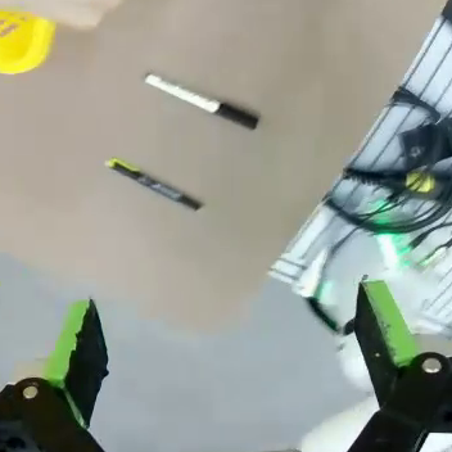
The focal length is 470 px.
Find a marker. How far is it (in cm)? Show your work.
Location: (215, 107)
Opposite edges: (146, 78), (257, 123)
Size in pixels = sqrt((257 - 146)^2 + (123 - 78)^2) = 120 px
Physical size ≈ 13.4 cm
Distance from the camera = focal length * physical size / size in pixels = 470 * 13.4 / 120 = 52.5 cm
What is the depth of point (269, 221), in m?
0.59
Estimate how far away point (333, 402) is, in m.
2.34
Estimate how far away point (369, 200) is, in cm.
70.5
